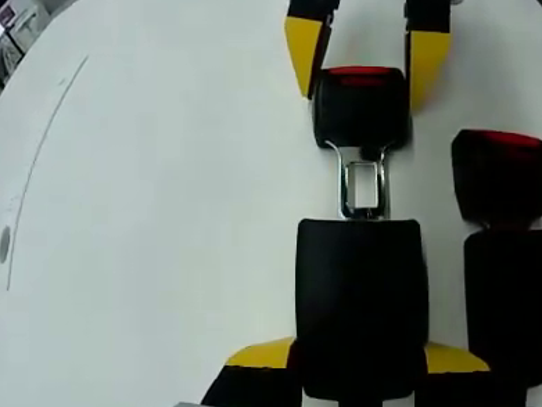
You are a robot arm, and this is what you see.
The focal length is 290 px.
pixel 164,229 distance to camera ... 17 cm.
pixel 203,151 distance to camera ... 18 cm.
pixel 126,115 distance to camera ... 22 cm.
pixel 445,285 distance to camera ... 12 cm.
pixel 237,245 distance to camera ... 16 cm.
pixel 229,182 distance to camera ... 17 cm.
